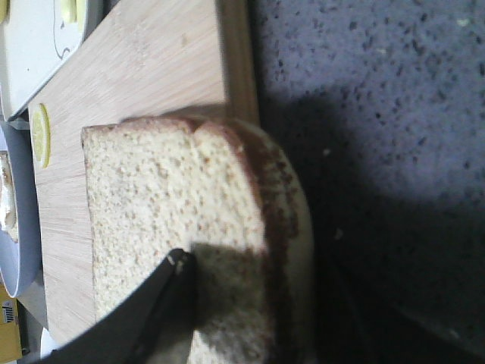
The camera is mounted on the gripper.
To line the gripper up with the plate at (19,257), it needs to move 10 in left.
Relative to the gripper's fingertips, the light wooden cutting board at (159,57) is positioned 2 in left, 2 in up and 3 in forward.
